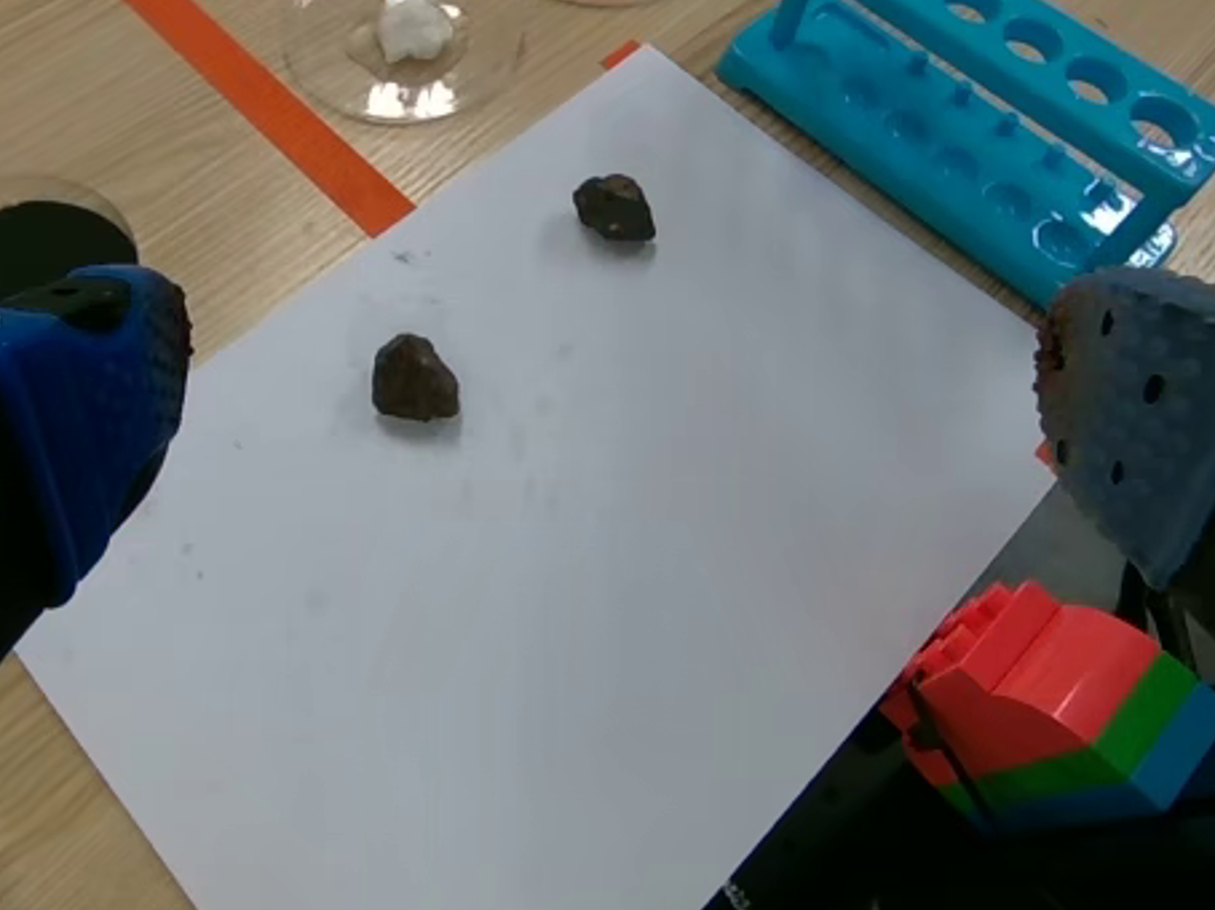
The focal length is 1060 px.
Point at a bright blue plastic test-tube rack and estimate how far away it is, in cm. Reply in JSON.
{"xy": [871, 92], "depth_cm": 38.2}
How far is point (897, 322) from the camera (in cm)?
34.8
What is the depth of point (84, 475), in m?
0.099
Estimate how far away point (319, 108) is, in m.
0.385
